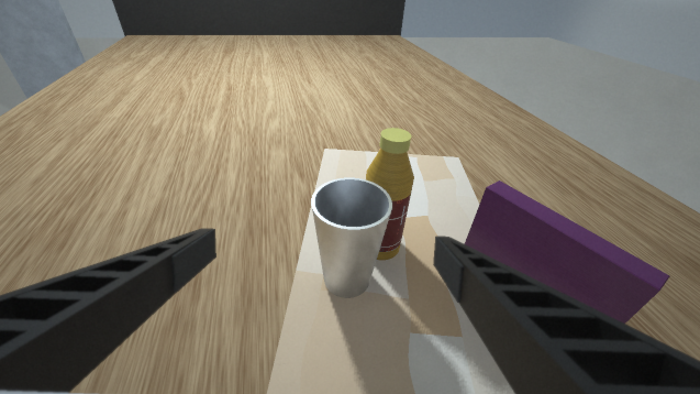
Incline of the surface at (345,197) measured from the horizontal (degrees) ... 84
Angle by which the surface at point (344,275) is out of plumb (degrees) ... 6
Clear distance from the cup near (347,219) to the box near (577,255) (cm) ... 11.4
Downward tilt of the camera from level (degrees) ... 38
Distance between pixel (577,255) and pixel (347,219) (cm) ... 21.6
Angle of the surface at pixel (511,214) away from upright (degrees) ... 0
